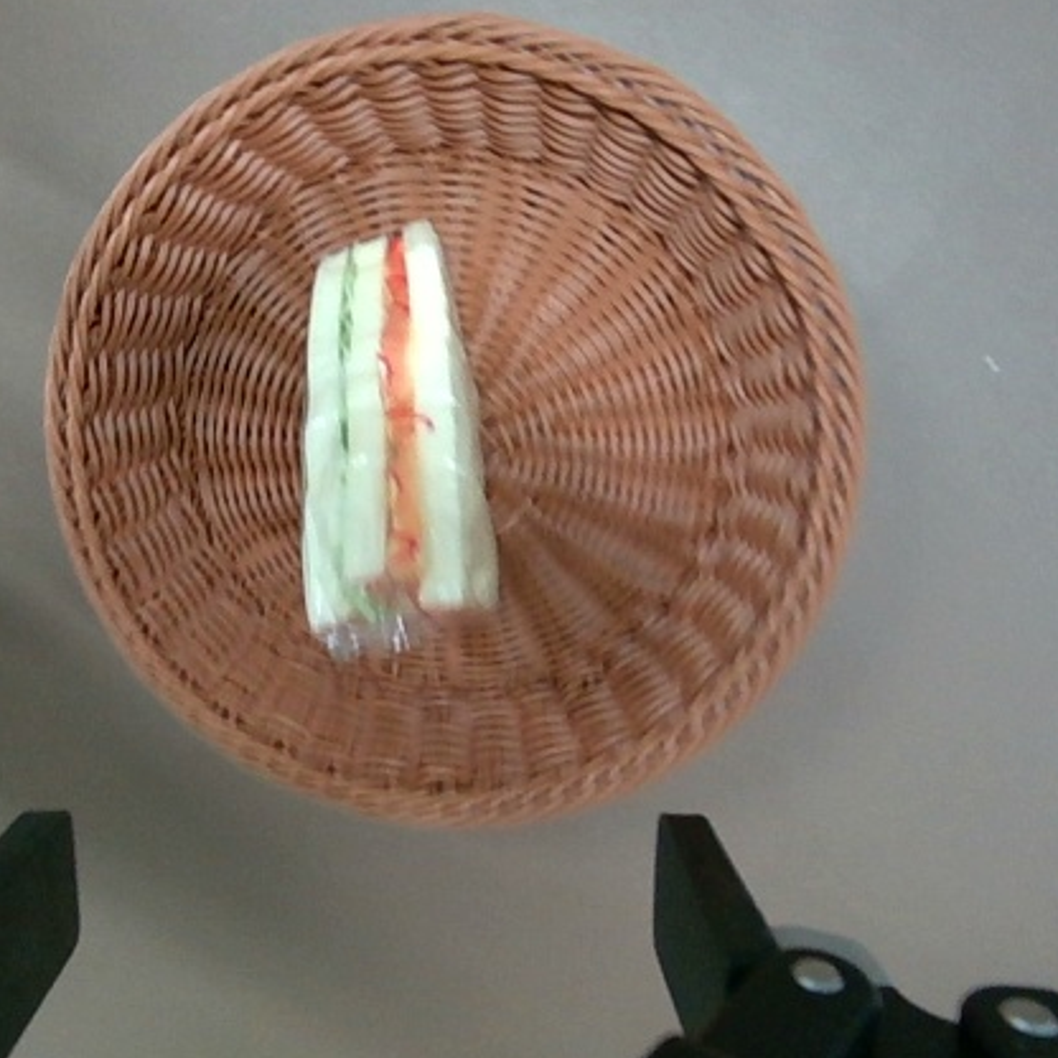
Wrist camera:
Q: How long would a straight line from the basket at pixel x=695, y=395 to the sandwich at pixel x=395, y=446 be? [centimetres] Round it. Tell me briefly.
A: It comes to 13 centimetres.
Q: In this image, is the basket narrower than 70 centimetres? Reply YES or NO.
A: YES
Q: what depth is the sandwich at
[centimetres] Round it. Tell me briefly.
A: Roughly 32 centimetres.
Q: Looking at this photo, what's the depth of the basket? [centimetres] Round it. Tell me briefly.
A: Roughly 38 centimetres from the viewpoint.
